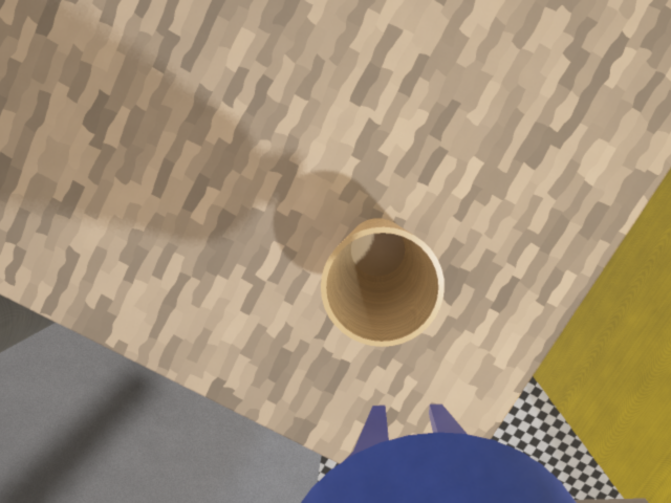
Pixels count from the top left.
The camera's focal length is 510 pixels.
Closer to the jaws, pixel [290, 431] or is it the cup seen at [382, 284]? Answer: cup seen at [382, 284]
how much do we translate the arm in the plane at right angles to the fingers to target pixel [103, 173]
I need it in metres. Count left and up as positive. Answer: [0.205, 0.063]
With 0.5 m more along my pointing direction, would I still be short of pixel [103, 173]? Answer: nope
